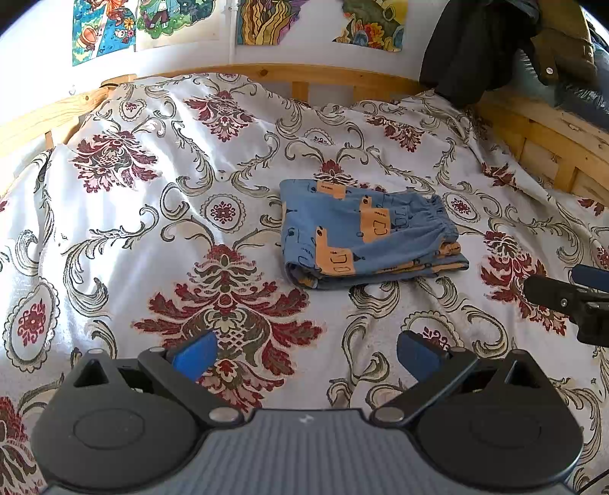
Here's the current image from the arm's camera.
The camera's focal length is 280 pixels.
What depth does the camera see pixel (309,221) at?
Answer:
31.1 cm.
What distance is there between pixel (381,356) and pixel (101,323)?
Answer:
25.2 cm.
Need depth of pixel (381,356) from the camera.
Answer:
22.6 cm.
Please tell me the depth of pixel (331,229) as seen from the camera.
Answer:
32.5 cm.
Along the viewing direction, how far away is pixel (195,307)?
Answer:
24.8 cm.
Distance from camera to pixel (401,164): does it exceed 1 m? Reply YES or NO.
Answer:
NO.
